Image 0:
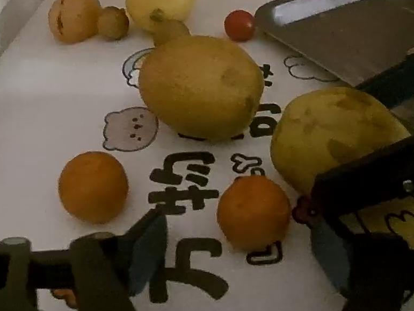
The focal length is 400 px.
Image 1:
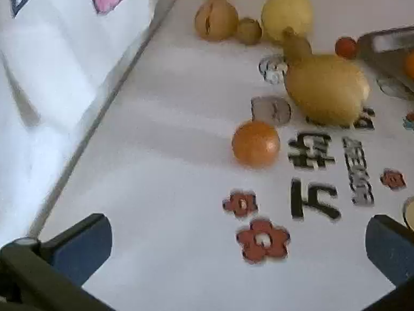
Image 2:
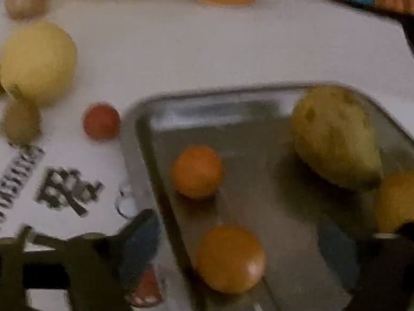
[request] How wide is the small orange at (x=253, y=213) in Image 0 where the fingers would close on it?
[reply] That'd be about 2.9 cm.
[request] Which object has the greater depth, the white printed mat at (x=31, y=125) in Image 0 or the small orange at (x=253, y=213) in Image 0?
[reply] The white printed mat is further away.
